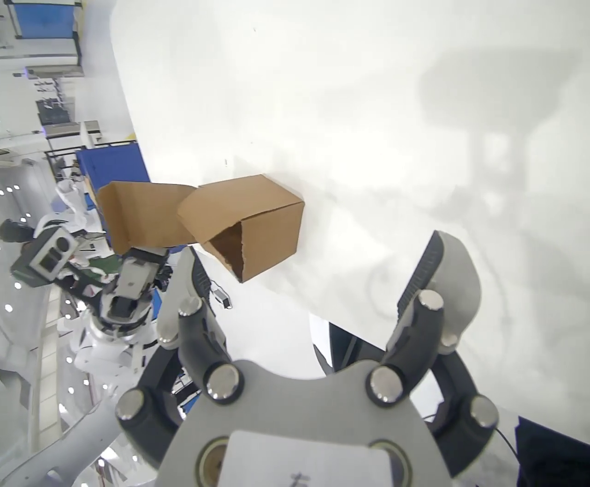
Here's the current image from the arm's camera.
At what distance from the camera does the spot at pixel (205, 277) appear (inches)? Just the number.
4.2
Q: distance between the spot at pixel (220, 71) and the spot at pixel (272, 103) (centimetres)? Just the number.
10.8
